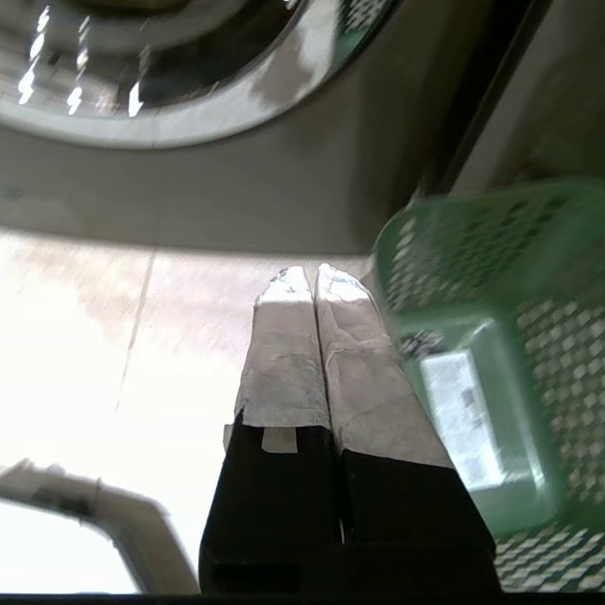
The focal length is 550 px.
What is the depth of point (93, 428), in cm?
78.6
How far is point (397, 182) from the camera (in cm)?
66.0
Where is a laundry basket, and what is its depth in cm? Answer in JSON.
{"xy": [528, 276], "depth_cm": 69.4}
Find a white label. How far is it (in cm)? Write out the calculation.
Position in the image: (454, 389)
Edges: (442, 354), (480, 489)
Size in the image = √((480 − 442)² + (489 − 354)²) = 140 px
True size ≈ 19.4 cm
Depth = focal length × true size ÷ size in the image = 550 × 19.4 ÷ 140 = 76.2 cm
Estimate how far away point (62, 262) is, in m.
0.876
